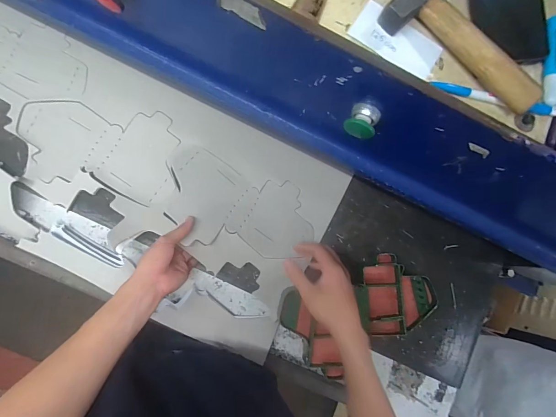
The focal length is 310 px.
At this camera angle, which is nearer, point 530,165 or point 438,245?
point 530,165

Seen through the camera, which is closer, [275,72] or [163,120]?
[275,72]

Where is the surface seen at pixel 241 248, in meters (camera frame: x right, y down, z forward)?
(-0.064, 0.072, 0.555)

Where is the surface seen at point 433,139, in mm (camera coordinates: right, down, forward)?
(187, -83, 378)

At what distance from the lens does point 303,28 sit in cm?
29.9

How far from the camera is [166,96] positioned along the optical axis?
589 millimetres

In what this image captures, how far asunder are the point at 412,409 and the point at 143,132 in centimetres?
75.3

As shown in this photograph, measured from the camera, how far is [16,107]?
54.9 centimetres

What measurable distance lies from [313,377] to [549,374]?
0.790 meters

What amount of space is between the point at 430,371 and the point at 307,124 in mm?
533

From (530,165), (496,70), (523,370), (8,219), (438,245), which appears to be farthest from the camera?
(523,370)

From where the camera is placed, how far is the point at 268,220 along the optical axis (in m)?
0.586

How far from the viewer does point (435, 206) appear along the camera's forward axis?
505mm

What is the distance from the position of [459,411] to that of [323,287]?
1.147 m

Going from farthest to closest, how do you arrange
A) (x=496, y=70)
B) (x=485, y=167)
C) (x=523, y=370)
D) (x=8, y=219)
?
1. (x=523, y=370)
2. (x=8, y=219)
3. (x=485, y=167)
4. (x=496, y=70)

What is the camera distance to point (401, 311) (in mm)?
592

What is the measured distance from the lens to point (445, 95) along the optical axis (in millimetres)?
307

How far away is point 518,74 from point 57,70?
27.36 inches

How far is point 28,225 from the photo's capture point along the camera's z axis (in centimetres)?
53.7

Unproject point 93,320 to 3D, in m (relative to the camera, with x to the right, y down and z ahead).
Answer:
(-0.236, 0.143, 0.399)

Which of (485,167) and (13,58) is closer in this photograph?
(485,167)

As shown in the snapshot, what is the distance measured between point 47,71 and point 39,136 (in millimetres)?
123

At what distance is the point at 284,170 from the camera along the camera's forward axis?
61.1cm
